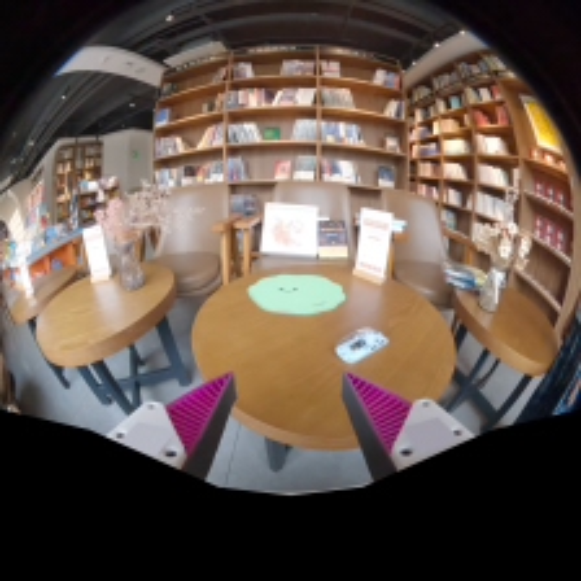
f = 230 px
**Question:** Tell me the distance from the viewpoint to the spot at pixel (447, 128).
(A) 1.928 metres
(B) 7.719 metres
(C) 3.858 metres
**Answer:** (A)

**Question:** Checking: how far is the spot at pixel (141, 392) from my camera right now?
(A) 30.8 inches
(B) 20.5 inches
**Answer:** (A)

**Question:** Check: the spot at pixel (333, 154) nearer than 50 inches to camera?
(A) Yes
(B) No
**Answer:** (B)

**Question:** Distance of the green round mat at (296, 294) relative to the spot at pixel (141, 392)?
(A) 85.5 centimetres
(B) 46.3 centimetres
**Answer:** (A)

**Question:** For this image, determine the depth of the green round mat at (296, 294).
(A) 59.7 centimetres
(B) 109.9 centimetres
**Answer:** (A)

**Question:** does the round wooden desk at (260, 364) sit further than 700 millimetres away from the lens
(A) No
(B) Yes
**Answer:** (A)

